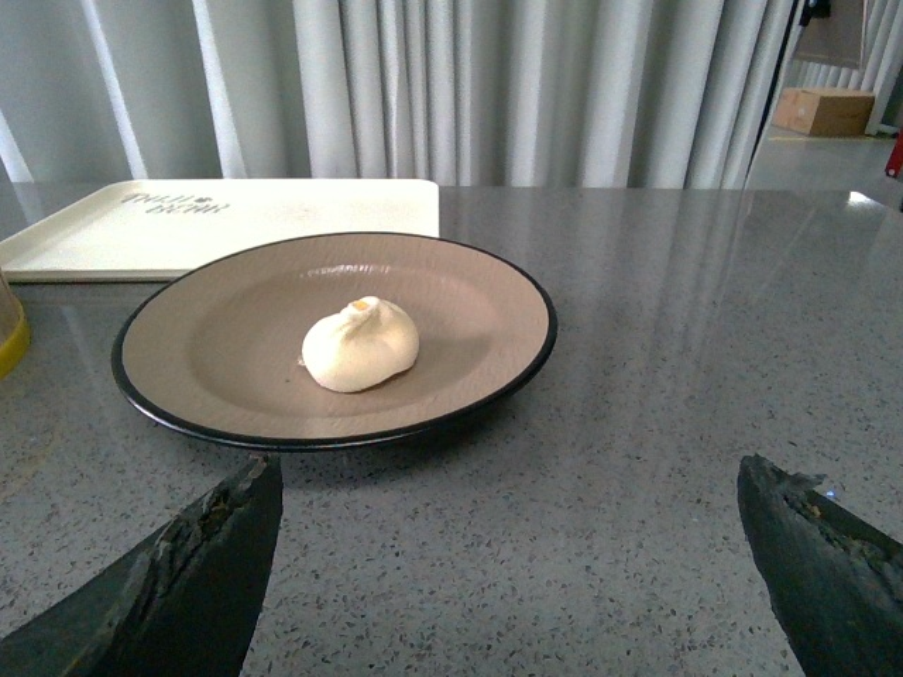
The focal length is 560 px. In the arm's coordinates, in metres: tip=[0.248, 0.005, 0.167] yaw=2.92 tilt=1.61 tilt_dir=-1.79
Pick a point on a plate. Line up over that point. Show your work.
Plate: pixel (205, 356)
Where the gripper would land: below the picture
Offset right in the picture ≈ -0.143 m
Offset up in the picture ≈ 0.182 m
Picture right, in the arm's axes = (cos(yaw), sin(yaw)) = (cos(2.92), sin(2.92)) = (-0.976, 0.220)
Picture up, in the arm's axes = (-sin(yaw), cos(yaw)) = (-0.220, -0.976)
Move = offset right × picture right + offset up × picture up = -0.143 × (-0.976, 0.220) + 0.182 × (-0.220, -0.976) = (0.100, -0.209) m
Goal = tip + move = (0.248, 0.005) + (0.100, -0.209) = (0.348, -0.204) m
Distance to move = √(0.100² + (-0.209)²) = 0.232 m
Already lined up (within 0.02 m)? 0.232 ≥ 0.02, so no
